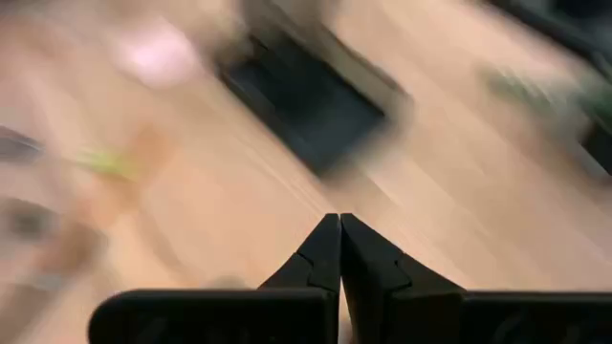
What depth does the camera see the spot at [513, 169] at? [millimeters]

300 millimeters.

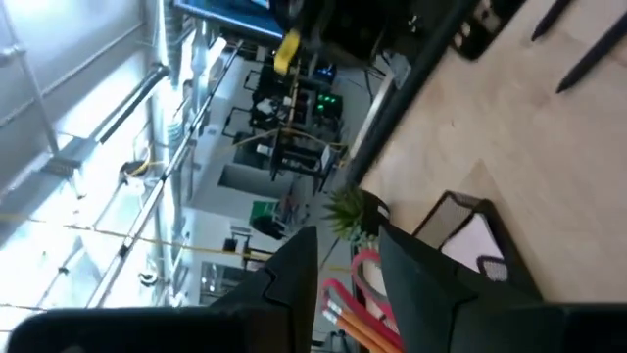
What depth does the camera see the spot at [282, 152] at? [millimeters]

4598 millimeters.

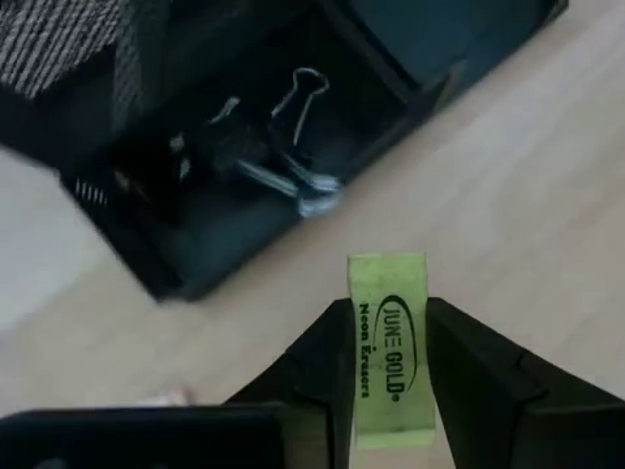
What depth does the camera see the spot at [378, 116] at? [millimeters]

170 millimeters.

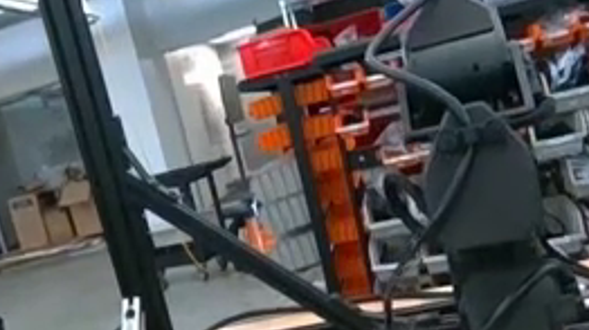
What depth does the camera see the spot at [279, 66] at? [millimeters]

2644 millimeters.

